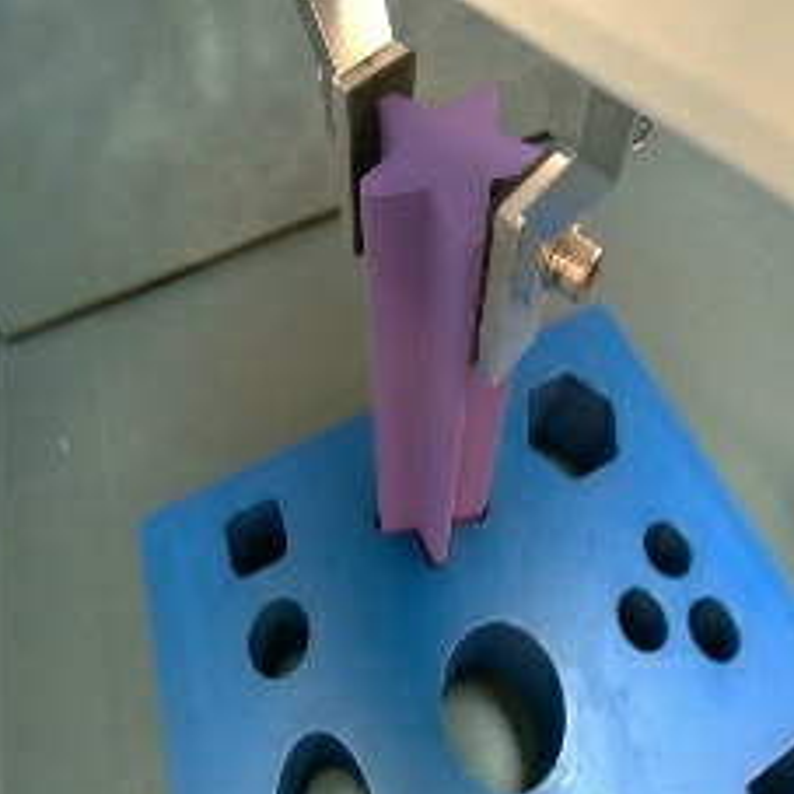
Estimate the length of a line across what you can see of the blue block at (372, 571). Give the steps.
Actual size ≈ 24.0 cm
Opposite edges: (148, 571), (778, 571)
Size in the image = 778 - 148 = 630 px
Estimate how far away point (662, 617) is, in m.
0.200
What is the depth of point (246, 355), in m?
0.322
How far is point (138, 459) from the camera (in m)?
0.290
